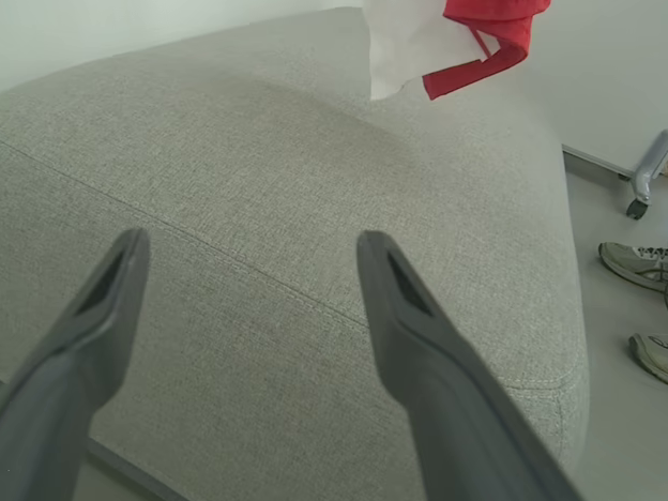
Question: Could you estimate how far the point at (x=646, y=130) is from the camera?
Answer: 1583 mm

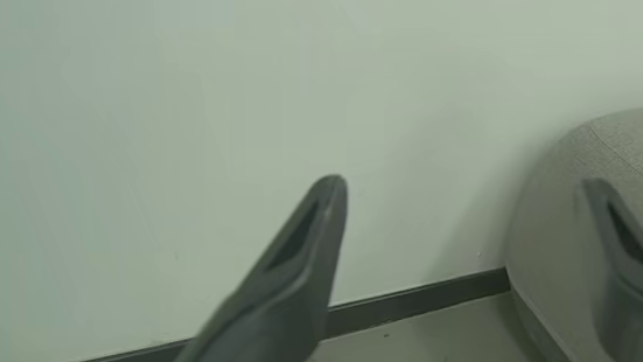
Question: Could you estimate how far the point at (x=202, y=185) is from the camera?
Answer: 532 mm

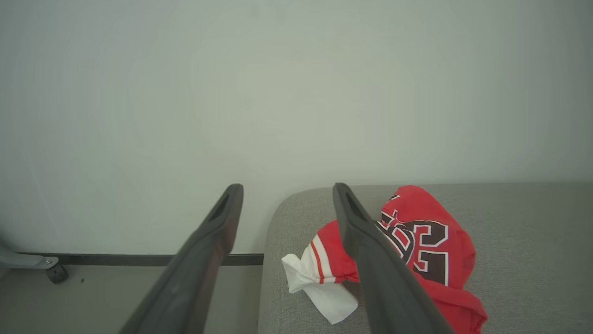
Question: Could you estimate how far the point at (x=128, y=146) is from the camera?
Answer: 483 mm

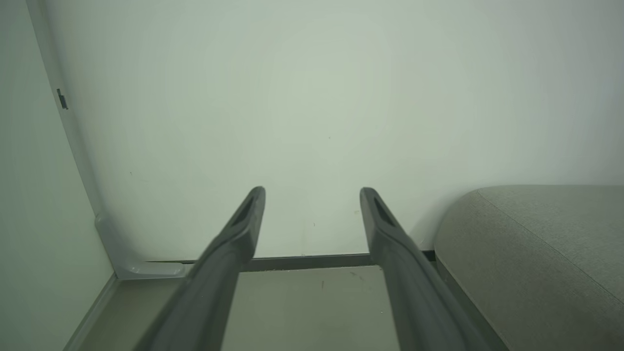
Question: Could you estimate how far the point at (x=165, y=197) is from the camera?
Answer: 540 mm

